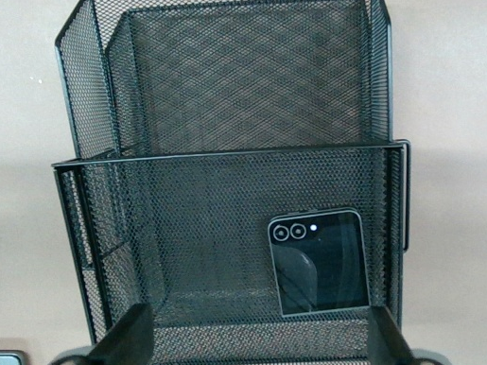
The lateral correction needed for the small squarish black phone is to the right.
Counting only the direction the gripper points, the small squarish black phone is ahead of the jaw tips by 13cm.
